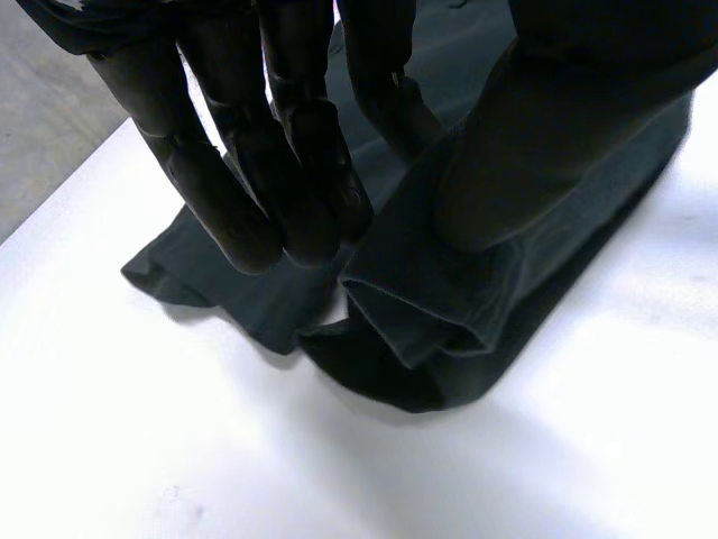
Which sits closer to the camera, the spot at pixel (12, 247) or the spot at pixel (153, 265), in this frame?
spot at pixel (153, 265)
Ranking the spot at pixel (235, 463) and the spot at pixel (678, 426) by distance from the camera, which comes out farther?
spot at pixel (235, 463)
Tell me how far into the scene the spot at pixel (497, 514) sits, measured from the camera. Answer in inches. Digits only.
7.9
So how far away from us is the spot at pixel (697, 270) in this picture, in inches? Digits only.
8.8
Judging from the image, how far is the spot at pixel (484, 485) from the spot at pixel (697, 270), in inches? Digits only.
6.1
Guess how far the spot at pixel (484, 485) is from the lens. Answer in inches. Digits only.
8.2
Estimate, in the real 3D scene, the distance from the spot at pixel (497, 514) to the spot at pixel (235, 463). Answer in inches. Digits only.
6.0
